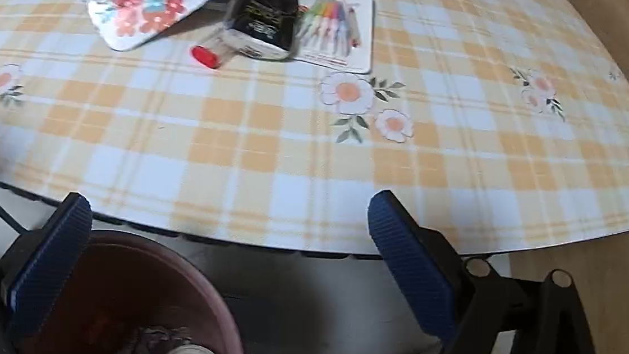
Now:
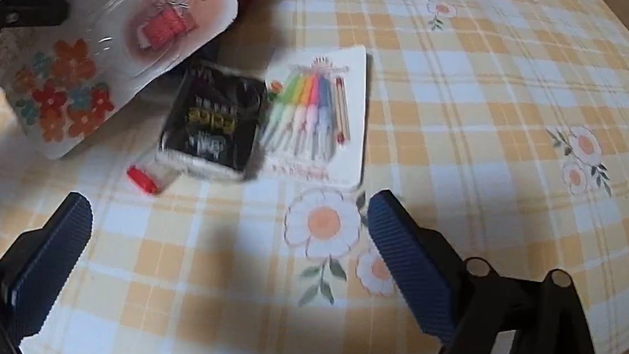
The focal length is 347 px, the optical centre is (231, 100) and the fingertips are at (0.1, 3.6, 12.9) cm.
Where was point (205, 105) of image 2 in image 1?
[258, 5]
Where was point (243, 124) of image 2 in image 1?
[287, 20]
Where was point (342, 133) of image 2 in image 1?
[355, 40]
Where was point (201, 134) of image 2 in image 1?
[257, 22]
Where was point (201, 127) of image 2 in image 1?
[258, 18]
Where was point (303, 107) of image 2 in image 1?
[327, 18]
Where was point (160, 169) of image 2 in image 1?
[220, 49]
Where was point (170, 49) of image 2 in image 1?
out of view
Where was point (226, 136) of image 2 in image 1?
[276, 26]
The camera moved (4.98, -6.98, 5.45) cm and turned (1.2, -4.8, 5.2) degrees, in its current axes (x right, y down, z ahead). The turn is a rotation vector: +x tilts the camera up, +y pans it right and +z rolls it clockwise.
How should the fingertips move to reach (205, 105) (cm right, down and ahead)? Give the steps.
Match in image 1: (258, 5)
Lens distortion: small
Corrected for the turn = (258, 5) rotated by (-1.2, 4.8, -5.2) degrees = (279, 9)
Disparity in y = 9 - 105 = -96 px
Pixels from centre = 9 - 100 = -91 px
Depth = (focal length · move down - pixels from centre · move ahead) / disparity = (347 · (-6.98) - (-91) · 5.45) / (-96) = (-2422.06 - (-495.95)) / (-96) = -1926.11 / (-96) = 20.1 cm
Right of the camera = (x - centre x) · depth / focal length = (205 - 231) · 20.1 / 347 = -1.5 cm
Down from the camera = (y - centre y) · depth / focal length = (105 - 100) · 20.1 / 347 = 0.3 cm
From the fingertips = (right, down, depth) - fingertips = (-1.5, 0.3, 20.1) - (0.1, 3.6, 12.9) = (-1.6, -3.3, 7.2) cm
Between the fingers? no
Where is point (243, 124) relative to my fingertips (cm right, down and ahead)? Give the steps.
Match in image 1: (287, 20)
Lens distortion: small
Corrected for the turn = (287, 20) rotated by (-1.2, 4.8, -5.2) degrees = (310, 20)
Disparity in y = 20 - 124 = -104 px
Pixels from centre = 20 - 100 = -80 px
Depth = (focal length · move down - pixels from centre · move ahead) / disparity = (347 · (-6.98) - (-80) · 5.45) / (-104) = (-2422.06 - (-436)) / (-104) = -1986.06 / (-104) = 19.1 cm
Right of the camera = (x - centre x) · depth / focal length = (243 - 231) · 19.1 / 347 = 0.7 cm
Down from the camera = (y - centre y) · depth / focal length = (124 - 100) · 19.1 / 347 = 1.3 cm
From the fingertips = (right, down, depth) - fingertips = (0.7, 1.3, 19.1) - (0.1, 3.6, 12.9) = (0.6, -2.3, 6.2) cm
Between the fingers? no
